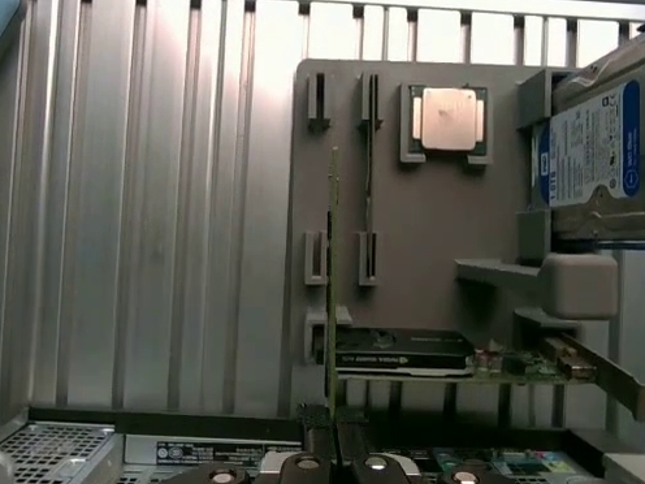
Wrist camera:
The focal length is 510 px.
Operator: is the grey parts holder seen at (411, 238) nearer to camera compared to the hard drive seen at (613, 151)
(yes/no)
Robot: no
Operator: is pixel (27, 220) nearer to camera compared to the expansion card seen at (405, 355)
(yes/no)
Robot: no
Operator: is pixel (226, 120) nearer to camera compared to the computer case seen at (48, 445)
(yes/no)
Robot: no
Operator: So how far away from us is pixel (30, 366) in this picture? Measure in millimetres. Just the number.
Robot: 355
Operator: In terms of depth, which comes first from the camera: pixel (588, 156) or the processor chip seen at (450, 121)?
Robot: pixel (588, 156)
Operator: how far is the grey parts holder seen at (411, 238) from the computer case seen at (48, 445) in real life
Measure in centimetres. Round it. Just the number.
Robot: 27
